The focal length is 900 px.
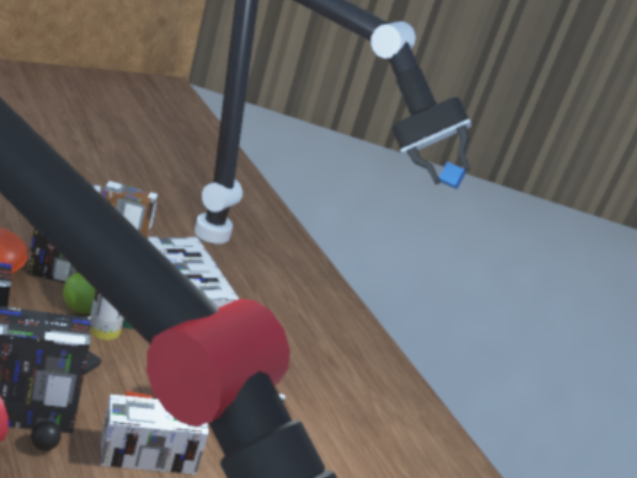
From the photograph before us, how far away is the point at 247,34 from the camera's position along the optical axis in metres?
1.624

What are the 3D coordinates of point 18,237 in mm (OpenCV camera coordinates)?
(-521, -3, 1531)

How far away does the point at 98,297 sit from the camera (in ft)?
4.531

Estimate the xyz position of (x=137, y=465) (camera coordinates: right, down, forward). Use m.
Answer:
(-0.241, 0.303, 1.181)

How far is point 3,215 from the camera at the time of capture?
165.0cm

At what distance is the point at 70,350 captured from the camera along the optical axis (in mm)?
1138

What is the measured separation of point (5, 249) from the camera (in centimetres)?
152.7

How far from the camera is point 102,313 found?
4.552 ft

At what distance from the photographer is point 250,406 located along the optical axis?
0.679 m

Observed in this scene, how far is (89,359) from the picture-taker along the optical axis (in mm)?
1343

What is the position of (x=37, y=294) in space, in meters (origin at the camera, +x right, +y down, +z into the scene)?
(-0.467, 0.091, 1.465)

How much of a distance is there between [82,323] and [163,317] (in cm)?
51.2

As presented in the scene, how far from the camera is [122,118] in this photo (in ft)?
7.225
